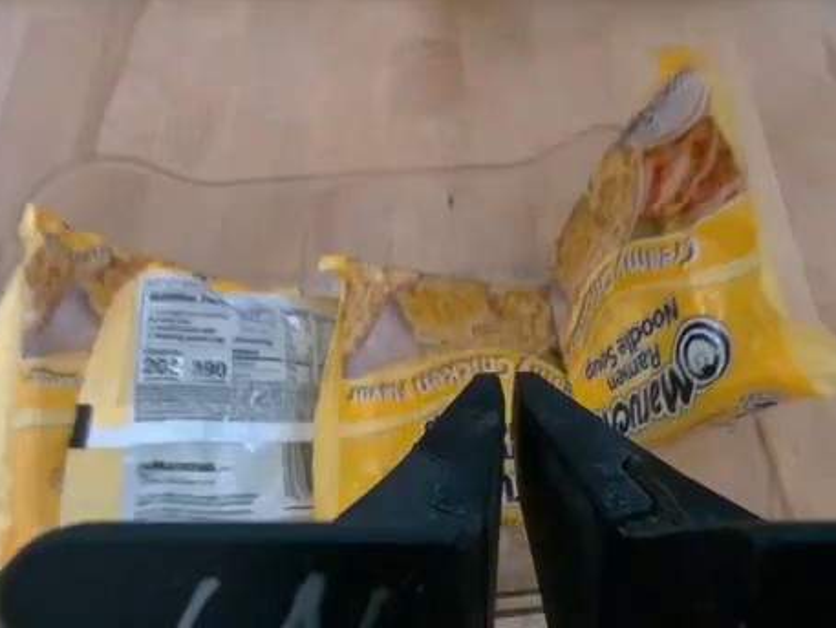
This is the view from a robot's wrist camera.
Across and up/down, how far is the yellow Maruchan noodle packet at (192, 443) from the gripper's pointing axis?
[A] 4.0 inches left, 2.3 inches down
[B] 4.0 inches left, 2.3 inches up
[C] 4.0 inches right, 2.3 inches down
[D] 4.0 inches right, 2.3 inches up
[A] 4.0 inches left, 2.3 inches down
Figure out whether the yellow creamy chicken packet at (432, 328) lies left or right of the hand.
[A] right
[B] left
[B] left
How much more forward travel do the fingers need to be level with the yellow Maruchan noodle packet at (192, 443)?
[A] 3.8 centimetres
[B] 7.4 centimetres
[B] 7.4 centimetres
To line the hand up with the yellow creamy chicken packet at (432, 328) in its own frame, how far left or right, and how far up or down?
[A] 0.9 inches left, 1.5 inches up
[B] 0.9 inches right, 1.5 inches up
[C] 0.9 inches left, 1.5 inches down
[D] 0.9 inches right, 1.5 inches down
[C] 0.9 inches left, 1.5 inches down
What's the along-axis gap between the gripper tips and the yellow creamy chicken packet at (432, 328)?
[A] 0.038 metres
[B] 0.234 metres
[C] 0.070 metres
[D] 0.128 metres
[D] 0.128 metres
